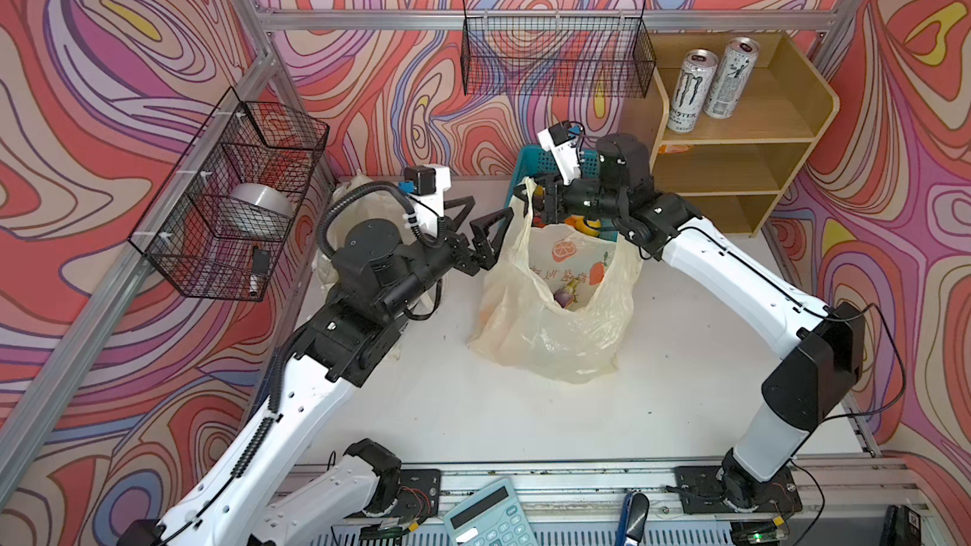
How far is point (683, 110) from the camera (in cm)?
83.2
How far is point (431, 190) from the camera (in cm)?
52.8
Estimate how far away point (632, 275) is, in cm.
80.1
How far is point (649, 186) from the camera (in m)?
0.611
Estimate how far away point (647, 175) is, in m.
0.599
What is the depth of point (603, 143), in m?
0.604
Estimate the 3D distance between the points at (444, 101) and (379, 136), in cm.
21.0
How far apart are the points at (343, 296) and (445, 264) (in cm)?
12.2
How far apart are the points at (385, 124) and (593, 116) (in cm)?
54.5
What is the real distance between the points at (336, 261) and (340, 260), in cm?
0.5
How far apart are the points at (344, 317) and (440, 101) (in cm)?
73.9
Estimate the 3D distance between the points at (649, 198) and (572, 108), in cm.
57.7
